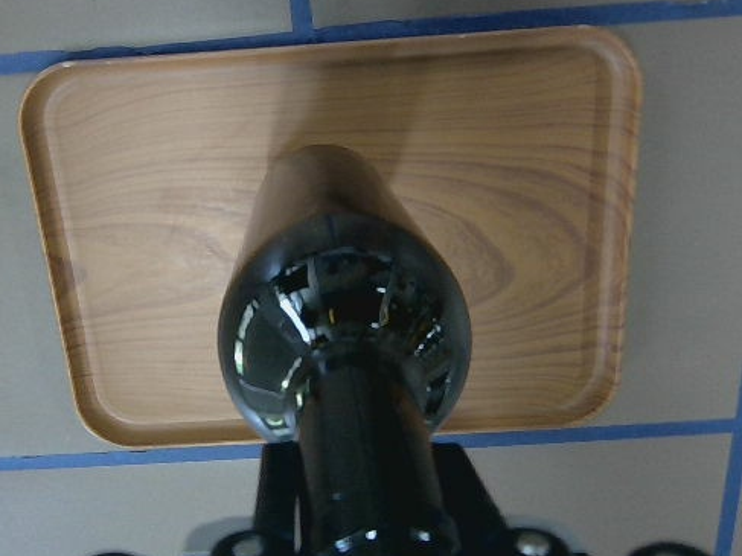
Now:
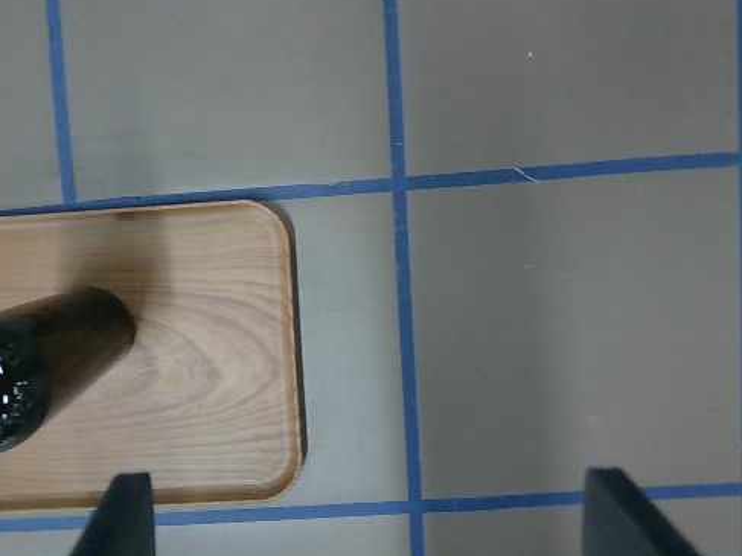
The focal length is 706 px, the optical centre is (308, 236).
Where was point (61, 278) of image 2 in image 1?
[291, 141]
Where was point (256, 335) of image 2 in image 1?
[566, 219]
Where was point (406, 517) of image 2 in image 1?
[728, 437]
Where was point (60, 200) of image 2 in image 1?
[287, 26]
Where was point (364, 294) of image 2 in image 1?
[726, 162]
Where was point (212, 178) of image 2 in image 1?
out of view
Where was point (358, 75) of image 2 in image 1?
out of view
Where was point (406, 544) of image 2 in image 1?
[722, 467]
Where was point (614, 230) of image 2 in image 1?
out of view
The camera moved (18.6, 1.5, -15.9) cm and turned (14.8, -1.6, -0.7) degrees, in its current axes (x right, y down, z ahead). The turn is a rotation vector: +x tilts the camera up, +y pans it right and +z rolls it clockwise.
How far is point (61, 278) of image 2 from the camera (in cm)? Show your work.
Same point in image 1: (291, 141)
Lens distortion: small
Corrected for the turn = (291, 141) rotated by (-14.8, 1.6, 0.7) degrees = (311, 324)
Disparity in x = 311 - 61 = 250 px
Pixels from centre = 311 - 308 = 3 px
Depth = (focal length * move right - pixels from centre * move ahead) / disparity = (706 * 18.6 - 3 * (-15.9)) / 250 = (13131.6 - (-47.7)) / 250 = 13179.3 / 250 = 52.7 cm
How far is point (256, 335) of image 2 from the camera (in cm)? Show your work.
Same point in image 1: (566, 219)
Lens distortion: small
Corrected for the turn = (566, 219) rotated by (-14.8, 1.6, 0.7) degrees = (595, 409)
Disparity in x = 595 - 256 = 339 px
Pixels from centre = 595 - 308 = 287 px
Depth = (focal length * move right - pixels from centre * move ahead) / disparity = (706 * 18.6 - 287 * (-15.9)) / 339 = (13131.6 - (-4563.3)) / 339 = 17694.9 / 339 = 52.2 cm
